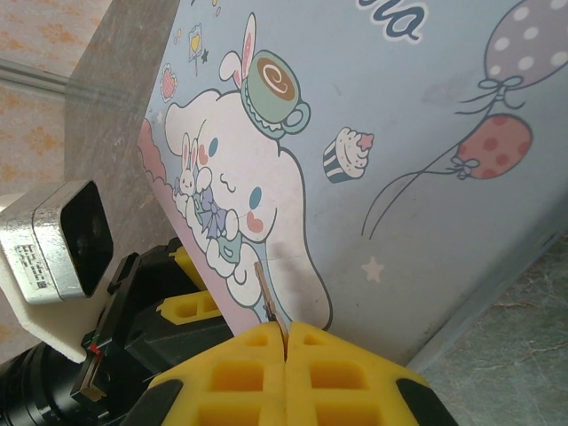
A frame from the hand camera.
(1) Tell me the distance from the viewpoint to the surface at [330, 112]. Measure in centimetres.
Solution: I'd estimate 9.8 centimetres.
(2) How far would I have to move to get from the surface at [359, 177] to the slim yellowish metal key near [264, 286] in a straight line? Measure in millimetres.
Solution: Looks like 48 millimetres.
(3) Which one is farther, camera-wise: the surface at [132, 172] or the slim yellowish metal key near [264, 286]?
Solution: The surface at [132, 172] is the farther one.
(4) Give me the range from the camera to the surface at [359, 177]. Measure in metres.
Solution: The surface at [359, 177] sits about 0.091 metres away.
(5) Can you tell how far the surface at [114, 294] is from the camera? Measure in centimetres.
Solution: 18.0 centimetres.
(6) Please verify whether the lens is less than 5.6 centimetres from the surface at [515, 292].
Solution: no
